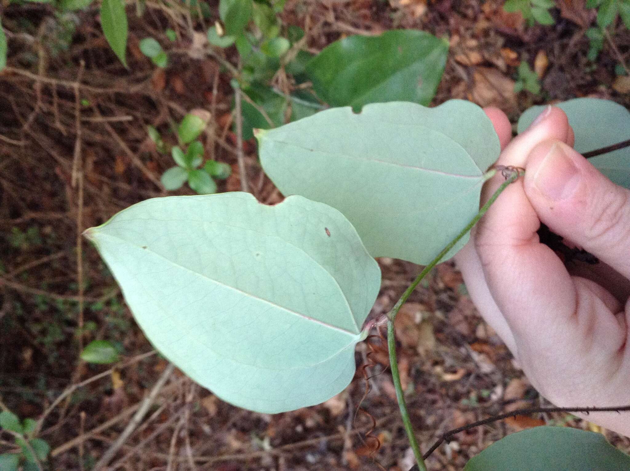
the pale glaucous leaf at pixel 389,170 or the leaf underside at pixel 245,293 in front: the leaf underside
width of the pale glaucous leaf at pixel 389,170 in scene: 5 cm
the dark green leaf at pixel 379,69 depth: 23 cm
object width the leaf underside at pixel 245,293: 6 cm
